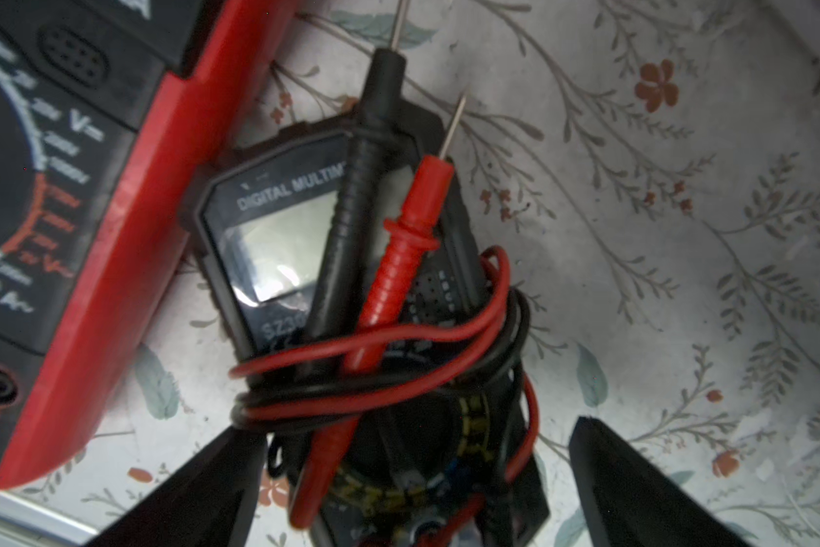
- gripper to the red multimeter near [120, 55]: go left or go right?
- Relative to the gripper, the red multimeter near [120, 55] is on the left.
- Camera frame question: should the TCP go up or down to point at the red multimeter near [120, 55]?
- In the wrist camera image, pointing straight at the red multimeter near [120, 55] requires the gripper to move up.
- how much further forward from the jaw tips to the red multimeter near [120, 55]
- Projected onto the approach axis, the distance from the fingertips to the red multimeter near [120, 55] comes to 1.7 centimeters.
